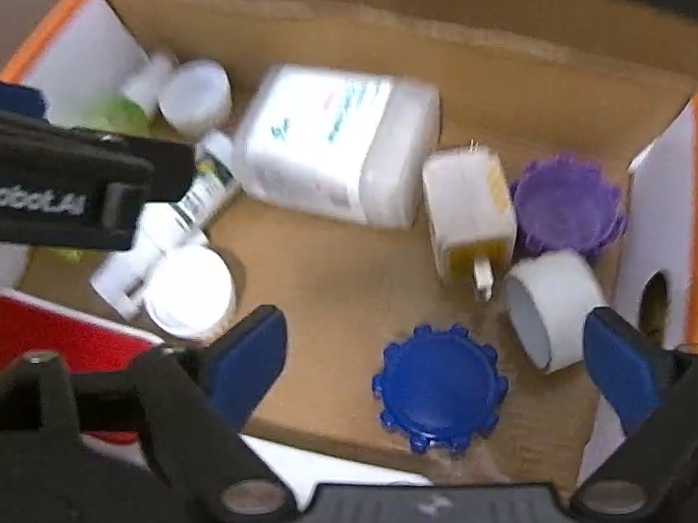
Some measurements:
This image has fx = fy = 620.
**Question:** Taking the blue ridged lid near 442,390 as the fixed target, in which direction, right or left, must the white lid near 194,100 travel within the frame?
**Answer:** right

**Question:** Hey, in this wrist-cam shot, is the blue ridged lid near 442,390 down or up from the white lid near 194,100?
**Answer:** down

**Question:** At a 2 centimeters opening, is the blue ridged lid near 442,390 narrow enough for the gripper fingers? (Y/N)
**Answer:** N

